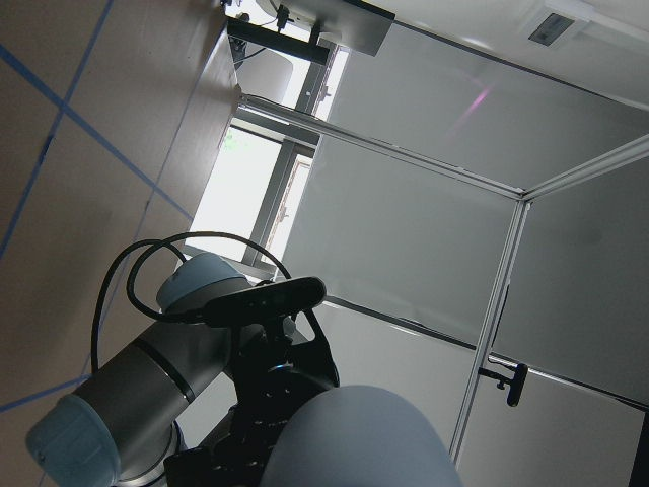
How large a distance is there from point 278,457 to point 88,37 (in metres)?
0.556

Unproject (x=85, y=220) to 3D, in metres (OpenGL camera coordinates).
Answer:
(-0.363, 0.038, -0.716)

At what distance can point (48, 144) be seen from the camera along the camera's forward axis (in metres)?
0.556

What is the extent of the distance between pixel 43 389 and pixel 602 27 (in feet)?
8.927

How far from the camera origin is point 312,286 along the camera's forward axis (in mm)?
339

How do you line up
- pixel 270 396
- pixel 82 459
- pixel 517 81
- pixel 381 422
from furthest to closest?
pixel 517 81, pixel 82 459, pixel 270 396, pixel 381 422

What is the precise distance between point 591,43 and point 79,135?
8.719 ft

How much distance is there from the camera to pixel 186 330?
453 mm

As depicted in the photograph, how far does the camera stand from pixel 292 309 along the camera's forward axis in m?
0.341

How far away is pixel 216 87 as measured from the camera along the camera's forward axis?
113.7 centimetres

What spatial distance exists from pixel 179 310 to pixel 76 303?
42.0 centimetres

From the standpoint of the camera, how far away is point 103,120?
0.668 m

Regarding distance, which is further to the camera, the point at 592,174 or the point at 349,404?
the point at 592,174

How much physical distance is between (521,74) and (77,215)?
2850 mm

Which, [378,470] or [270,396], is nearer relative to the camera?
[378,470]

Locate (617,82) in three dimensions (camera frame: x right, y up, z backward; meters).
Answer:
(1.684, 0.937, -2.696)

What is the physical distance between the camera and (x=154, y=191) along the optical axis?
95.9 cm

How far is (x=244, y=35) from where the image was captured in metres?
1.111

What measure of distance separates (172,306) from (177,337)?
0.037m

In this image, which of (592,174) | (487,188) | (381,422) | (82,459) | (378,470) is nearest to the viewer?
(378,470)

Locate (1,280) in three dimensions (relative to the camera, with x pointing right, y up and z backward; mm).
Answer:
(-383, -42, -556)

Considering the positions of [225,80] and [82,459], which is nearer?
[82,459]

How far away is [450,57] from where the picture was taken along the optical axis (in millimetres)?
2849
